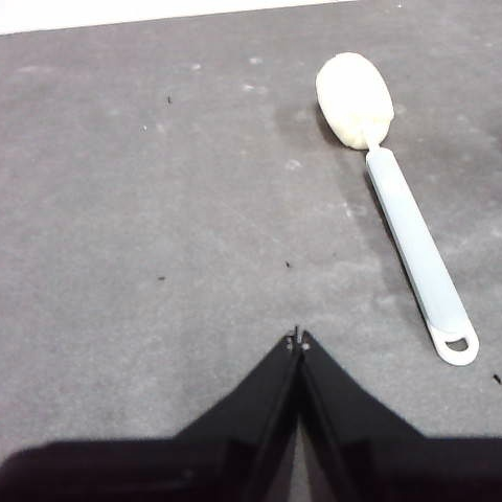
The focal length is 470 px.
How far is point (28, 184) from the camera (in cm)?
35.0
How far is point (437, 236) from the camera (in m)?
0.29
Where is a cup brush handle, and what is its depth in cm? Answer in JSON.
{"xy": [449, 324], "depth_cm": 22.6}
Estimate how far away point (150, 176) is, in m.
0.35
